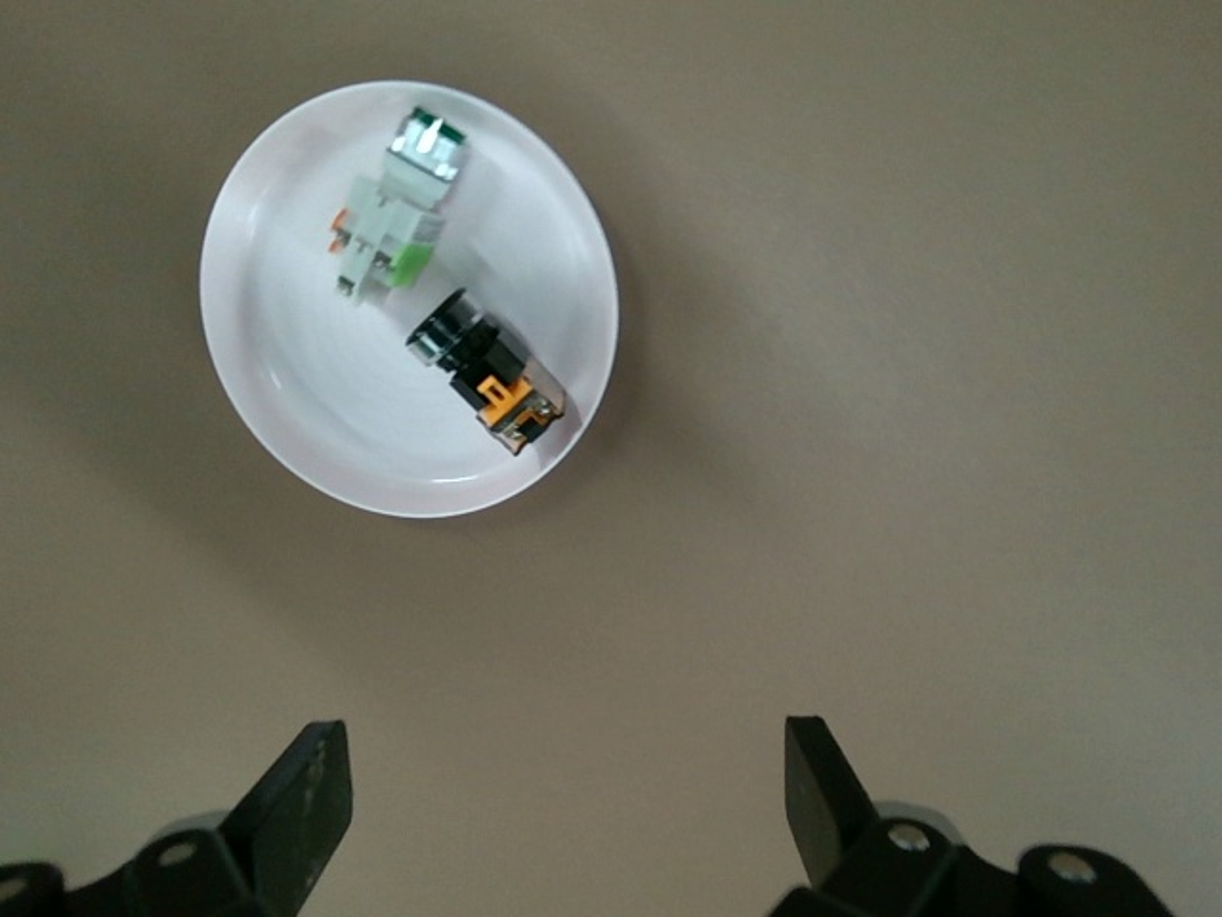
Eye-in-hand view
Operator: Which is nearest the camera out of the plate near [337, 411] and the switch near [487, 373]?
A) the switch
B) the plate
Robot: A)
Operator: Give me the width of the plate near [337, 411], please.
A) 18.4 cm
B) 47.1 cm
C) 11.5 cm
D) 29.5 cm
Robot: A)
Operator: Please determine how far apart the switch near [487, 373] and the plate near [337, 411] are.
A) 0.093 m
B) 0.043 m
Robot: A)
